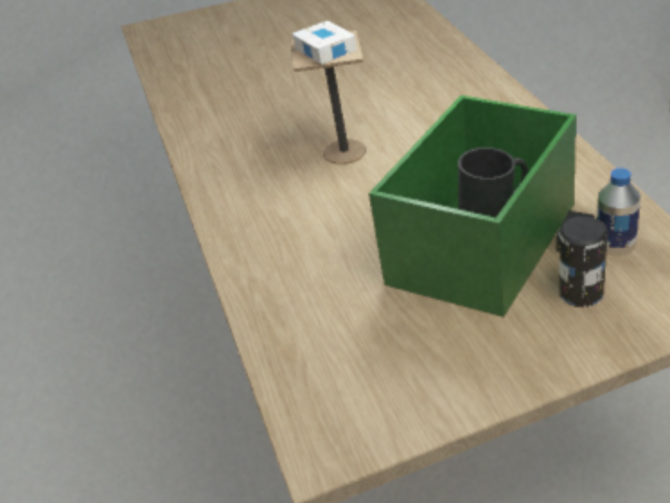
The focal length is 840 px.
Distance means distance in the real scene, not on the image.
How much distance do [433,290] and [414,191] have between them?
0.525ft

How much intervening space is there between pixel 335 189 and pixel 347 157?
9.4cm

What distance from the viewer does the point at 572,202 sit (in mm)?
1358

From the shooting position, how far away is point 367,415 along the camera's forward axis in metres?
1.09

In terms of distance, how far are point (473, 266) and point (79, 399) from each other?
1.29m

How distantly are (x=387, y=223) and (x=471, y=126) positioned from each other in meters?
0.29

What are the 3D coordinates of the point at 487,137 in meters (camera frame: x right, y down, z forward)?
(0.254, -0.190, 1.383)

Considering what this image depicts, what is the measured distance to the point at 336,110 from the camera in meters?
1.55

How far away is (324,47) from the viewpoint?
1426 millimetres

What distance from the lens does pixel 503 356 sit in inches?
44.41

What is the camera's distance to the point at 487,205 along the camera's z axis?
47.21 inches

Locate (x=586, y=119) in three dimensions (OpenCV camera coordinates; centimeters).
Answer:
(85.0, -45.2, 277.6)

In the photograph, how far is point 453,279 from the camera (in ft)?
3.93

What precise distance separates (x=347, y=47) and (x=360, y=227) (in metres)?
0.30

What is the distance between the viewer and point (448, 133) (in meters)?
1.35

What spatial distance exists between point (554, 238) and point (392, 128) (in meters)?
0.47

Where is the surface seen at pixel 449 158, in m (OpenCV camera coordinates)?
(0.189, -0.152, 1.373)

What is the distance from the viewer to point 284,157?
1.63 m
